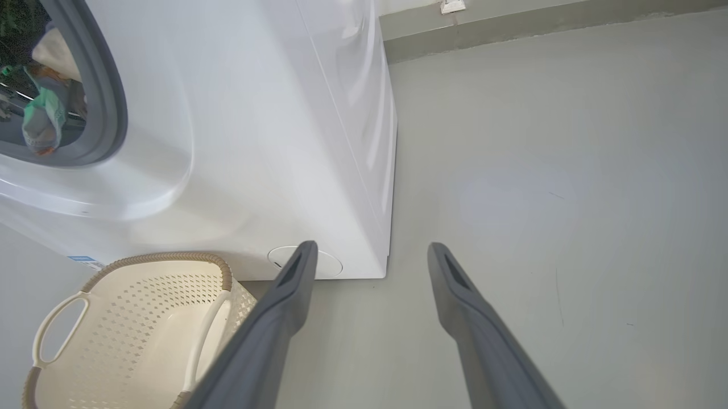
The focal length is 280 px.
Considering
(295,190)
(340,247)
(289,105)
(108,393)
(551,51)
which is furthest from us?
(551,51)

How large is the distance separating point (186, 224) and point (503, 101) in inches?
24.84

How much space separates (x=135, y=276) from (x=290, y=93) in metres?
0.456

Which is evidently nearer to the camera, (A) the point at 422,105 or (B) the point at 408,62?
(A) the point at 422,105

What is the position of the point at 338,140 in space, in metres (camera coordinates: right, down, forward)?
(-0.023, -0.055, 0.249)

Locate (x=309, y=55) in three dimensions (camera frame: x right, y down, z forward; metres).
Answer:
(-0.040, -0.105, 0.198)

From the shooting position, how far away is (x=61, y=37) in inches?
7.80

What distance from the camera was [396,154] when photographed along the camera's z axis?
59.5cm

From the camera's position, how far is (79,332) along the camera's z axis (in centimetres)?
39.0

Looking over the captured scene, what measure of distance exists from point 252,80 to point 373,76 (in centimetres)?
27.0

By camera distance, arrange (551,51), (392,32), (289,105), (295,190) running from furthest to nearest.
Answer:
(392,32), (551,51), (295,190), (289,105)

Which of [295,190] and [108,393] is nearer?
[295,190]

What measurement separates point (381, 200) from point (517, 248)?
21.0 centimetres

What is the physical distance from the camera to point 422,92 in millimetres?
705

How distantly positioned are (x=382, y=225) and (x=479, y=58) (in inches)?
23.45

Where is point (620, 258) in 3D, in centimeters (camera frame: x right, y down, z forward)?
(33.5, 7.4, 35.5)

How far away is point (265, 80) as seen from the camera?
17.8 cm

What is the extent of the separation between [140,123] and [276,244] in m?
0.193

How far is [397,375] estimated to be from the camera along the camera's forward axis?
1.138ft

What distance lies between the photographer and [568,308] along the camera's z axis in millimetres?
339

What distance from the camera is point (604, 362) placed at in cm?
29.5

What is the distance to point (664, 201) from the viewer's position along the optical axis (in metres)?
0.380

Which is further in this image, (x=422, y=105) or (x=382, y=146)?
(x=422, y=105)
